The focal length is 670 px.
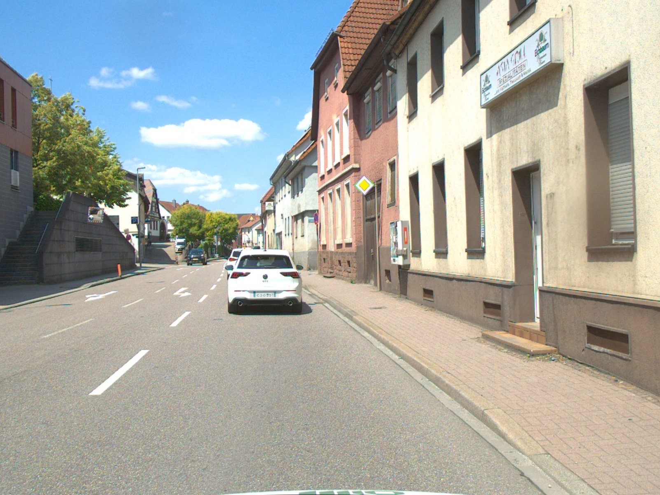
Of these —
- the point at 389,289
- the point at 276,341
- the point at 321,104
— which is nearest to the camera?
the point at 276,341

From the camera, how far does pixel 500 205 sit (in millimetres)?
10021

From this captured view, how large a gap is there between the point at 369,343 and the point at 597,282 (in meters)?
4.37

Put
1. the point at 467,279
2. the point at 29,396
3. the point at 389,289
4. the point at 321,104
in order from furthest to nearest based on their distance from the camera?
the point at 321,104
the point at 389,289
the point at 467,279
the point at 29,396

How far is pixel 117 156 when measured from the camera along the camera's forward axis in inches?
2131

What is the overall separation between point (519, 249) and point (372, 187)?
1057cm

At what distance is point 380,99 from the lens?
21177mm

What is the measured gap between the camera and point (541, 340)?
8.58 meters

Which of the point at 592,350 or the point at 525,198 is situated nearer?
the point at 592,350

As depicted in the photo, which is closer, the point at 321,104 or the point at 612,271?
the point at 612,271

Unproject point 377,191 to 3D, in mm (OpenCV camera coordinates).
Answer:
(1391, -1576, 19719)

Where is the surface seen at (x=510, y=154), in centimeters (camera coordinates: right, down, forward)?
(257, -127, 953)

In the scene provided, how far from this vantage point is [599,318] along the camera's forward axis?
7.14 m

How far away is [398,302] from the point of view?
15.8 m

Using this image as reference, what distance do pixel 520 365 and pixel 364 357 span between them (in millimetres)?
2362

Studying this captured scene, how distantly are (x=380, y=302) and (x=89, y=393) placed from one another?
9.93 metres

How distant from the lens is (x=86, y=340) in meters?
11.0

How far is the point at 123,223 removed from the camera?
69.8 metres

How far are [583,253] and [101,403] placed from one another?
5.41 m

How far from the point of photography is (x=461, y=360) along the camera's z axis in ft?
27.1

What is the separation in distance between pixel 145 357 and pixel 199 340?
72.2 inches

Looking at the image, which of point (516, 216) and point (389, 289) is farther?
point (389, 289)

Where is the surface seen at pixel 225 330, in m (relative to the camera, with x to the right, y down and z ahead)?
(-1.96, 1.48, 12.41)
